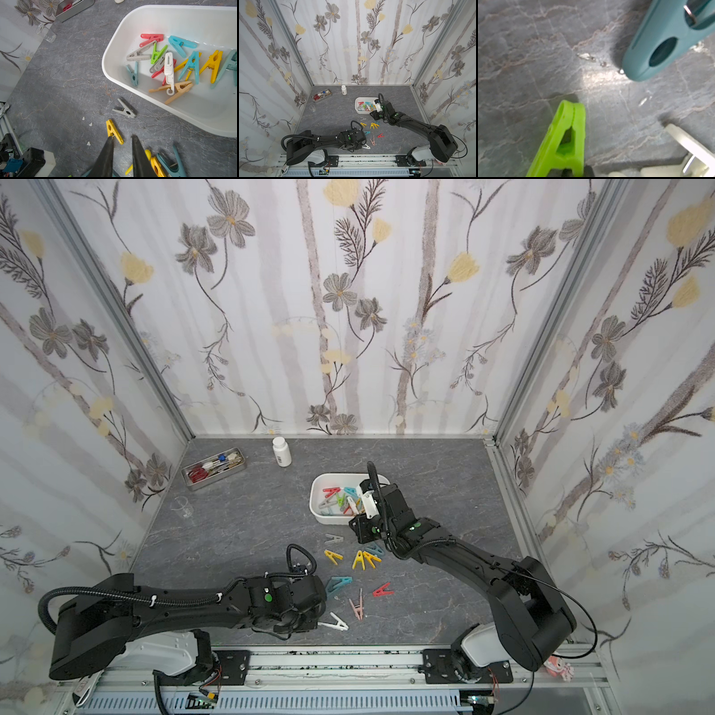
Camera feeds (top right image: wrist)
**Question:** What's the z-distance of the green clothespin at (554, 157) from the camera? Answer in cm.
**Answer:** 8 centimetres

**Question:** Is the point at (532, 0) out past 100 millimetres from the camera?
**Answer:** Nope

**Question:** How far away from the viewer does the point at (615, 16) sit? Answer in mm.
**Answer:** 77 millimetres

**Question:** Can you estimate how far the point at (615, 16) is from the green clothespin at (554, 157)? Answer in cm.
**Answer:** 6 centimetres

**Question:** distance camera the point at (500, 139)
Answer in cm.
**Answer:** 8 centimetres

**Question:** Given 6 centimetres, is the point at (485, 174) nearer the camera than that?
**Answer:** Nope

